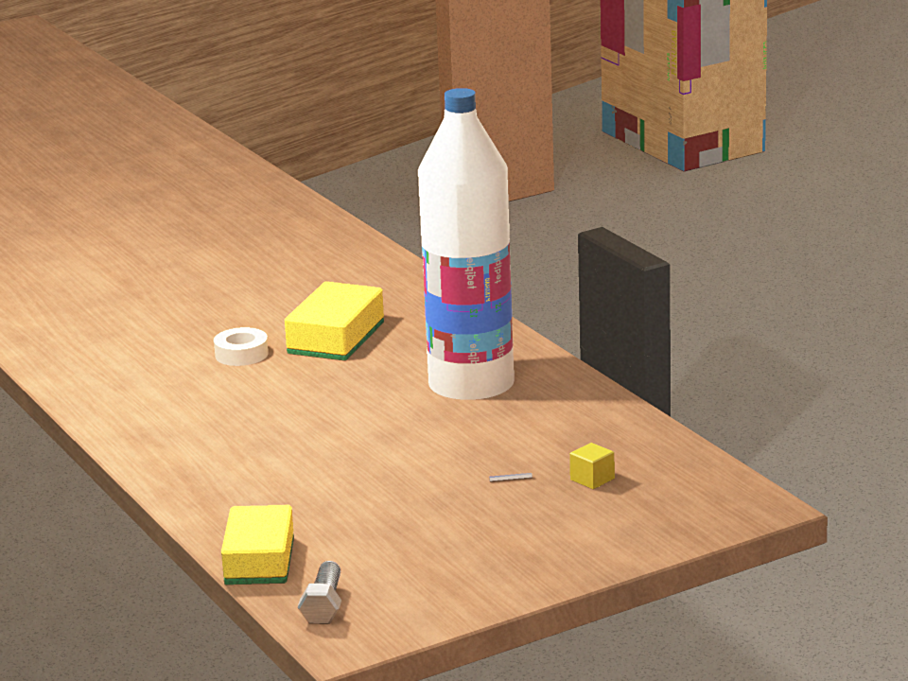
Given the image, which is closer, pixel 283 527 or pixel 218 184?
pixel 283 527

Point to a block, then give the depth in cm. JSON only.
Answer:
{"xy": [592, 465], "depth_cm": 226.4}

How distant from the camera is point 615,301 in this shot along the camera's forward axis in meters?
3.837

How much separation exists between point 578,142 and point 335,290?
10.325 feet

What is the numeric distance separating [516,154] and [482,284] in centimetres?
295.3

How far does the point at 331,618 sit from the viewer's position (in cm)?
206.5

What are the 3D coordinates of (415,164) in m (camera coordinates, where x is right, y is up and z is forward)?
(-0.089, 0.408, 5.631)

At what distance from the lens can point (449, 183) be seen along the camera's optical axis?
237.2 cm

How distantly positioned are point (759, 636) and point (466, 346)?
1375 millimetres

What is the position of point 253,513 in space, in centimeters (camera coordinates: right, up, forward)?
(-18.1, -15.5, 218.7)

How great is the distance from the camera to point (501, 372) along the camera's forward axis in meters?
2.467

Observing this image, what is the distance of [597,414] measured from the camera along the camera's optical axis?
2421 mm

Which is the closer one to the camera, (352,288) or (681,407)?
(352,288)

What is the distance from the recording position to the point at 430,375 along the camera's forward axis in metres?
2.484

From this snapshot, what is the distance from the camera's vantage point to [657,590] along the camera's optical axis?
213.8 cm

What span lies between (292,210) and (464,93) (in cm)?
64.0

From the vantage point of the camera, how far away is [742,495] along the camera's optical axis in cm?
225.4

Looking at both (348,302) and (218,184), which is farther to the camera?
(218,184)
